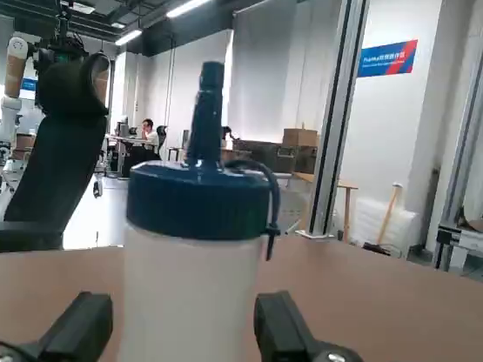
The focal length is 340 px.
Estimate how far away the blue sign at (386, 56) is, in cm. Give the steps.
Real size ≈ 30.5 cm
Edge pixels: (385, 44), (388, 74)
Size in pixels = √((388 - 385)² + (74 - 44)²) = 30 px
Depth = focal length · real size / size in pixels = 340 · 30.5 / 30 = 345.7 cm
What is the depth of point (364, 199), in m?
3.403
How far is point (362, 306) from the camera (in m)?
0.397
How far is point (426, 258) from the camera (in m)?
3.230
